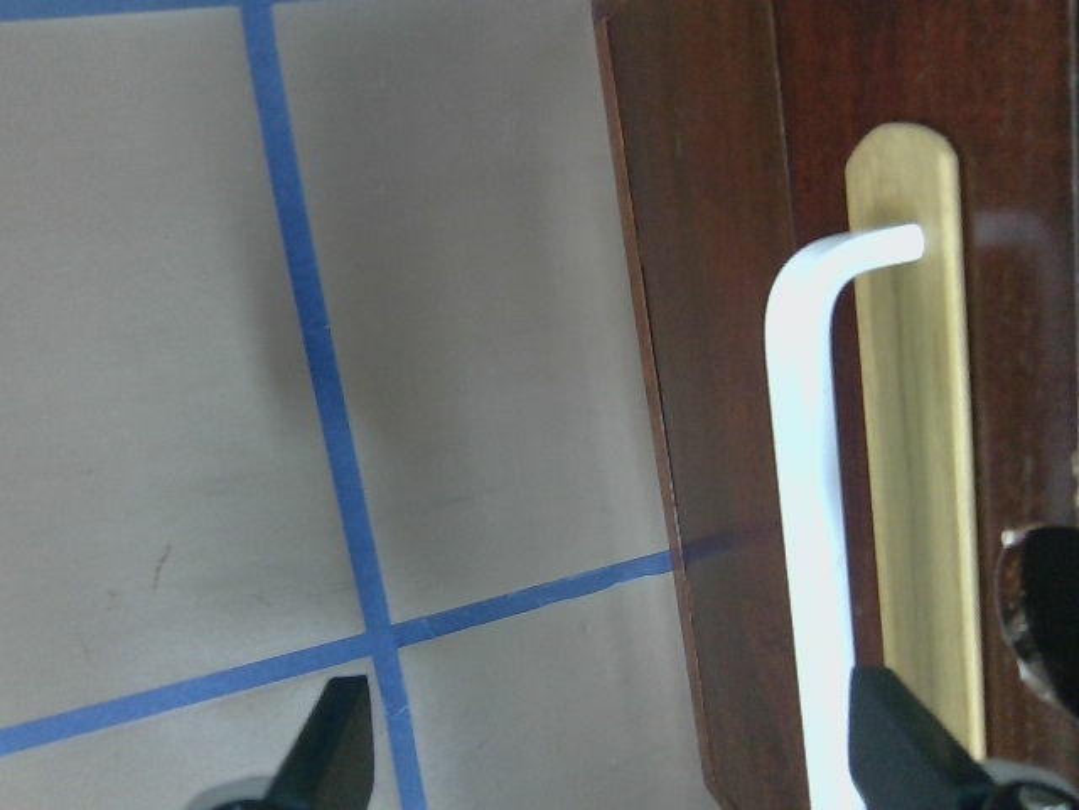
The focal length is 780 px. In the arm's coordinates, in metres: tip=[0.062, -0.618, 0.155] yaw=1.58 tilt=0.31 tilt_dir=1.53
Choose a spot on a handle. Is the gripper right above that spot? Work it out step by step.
Handle: pixel (808, 508)
Where the gripper would land: (456, 506)
Gap right in the image ≈ 0.046 m
Gap up in the image ≈ 0.035 m
Image right, in the arm's axes = (cos(yaw), sin(yaw)) = (cos(1.58), sin(1.58)) = (-0.009, 1.000)
Image up, in the arm's axes = (-sin(yaw), cos(yaw)) = (-1.000, -0.009)
Move = gap right * image right + gap up * image up = 0.046 * (-0.009, 1.000) + 0.035 * (-1.000, -0.009) = (-0.035, 0.046) m
Goal = tip + move = (0.062, -0.618) + (-0.035, 0.046) = (0.027, -0.572) m
Distance to move = sqrt((-0.035)^2 + 0.046^2) = 0.058 m
Lined up (within 0.02 m)? 0.058 >= 0.02, so no
